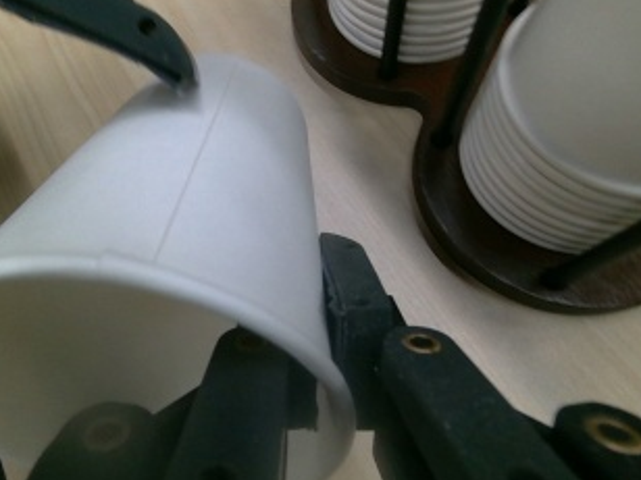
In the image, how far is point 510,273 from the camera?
16.2 cm

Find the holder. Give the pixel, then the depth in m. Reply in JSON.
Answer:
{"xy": [475, 233], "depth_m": 0.167}

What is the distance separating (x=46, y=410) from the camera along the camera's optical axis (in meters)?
0.082

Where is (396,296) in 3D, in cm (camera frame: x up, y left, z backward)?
(-2.1, -2.7, -17.0)

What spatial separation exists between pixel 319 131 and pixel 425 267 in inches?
2.84

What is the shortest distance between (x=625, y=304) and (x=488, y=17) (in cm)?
10.2

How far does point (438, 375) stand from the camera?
0.060 m

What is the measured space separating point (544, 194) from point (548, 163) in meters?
0.013

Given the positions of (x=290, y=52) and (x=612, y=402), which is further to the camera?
(x=290, y=52)

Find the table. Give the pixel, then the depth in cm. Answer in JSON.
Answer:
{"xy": [40, 109], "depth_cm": 20.1}

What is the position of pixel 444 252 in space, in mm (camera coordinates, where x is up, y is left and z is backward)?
(-5, -46, -175)

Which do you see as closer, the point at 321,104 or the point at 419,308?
the point at 419,308

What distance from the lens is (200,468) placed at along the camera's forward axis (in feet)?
0.139

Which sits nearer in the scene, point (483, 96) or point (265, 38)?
point (483, 96)

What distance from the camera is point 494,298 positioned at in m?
0.170

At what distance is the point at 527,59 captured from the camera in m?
0.127

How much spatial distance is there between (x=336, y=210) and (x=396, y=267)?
32 mm

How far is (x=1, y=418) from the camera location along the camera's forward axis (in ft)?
0.240

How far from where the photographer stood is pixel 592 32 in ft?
0.348

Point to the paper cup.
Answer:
(175,221)
